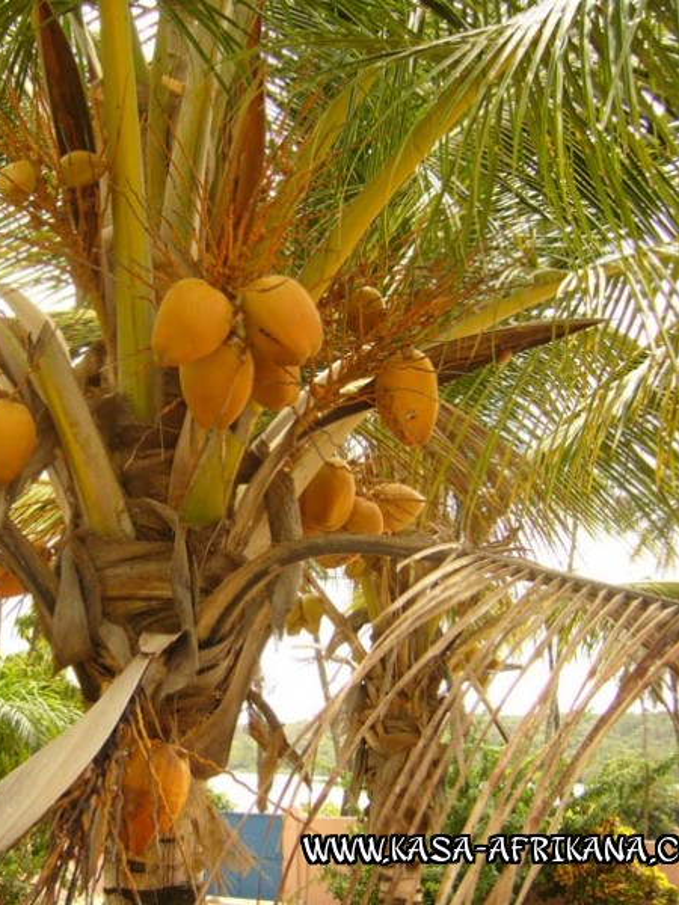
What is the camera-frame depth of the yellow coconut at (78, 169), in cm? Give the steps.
Opposite edges: (57, 169), (104, 169)
True span across the line of sight ≈ 8.4 cm
Apparent span = 104 - 57 = 47 px
Focal length ≈ 1160 px
Distance = focal length × true span / apparent span = 1160 × 8.4 / 47 = 207.3 cm
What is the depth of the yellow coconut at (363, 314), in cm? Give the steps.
Opposite edges: (365, 285), (365, 337)
True span across the line of sight ≈ 9.2 cm
Apparent span = 337 - 285 = 52 px
Distance = focal length × true span / apparent span = 1160 × 9.2 / 52 = 205.2 cm
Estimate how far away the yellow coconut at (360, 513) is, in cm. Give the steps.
Opposite edges: (342, 528), (384, 528)
True span across the line of sight ≈ 8.4 cm
Apparent span = 384 - 342 = 42 px
Distance = focal length × true span / apparent span = 1160 × 8.4 / 42 = 232.0 cm
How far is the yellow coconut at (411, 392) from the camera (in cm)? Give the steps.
Opposite edges: (406, 349), (414, 447)
True span across the line of sight ≈ 16.8 cm
Apparent span = √((414 - 406)² + (447 - 349)²) = 98 px
Distance = focal length × true span / apparent span = 1160 × 16.8 / 98 = 198.9 cm
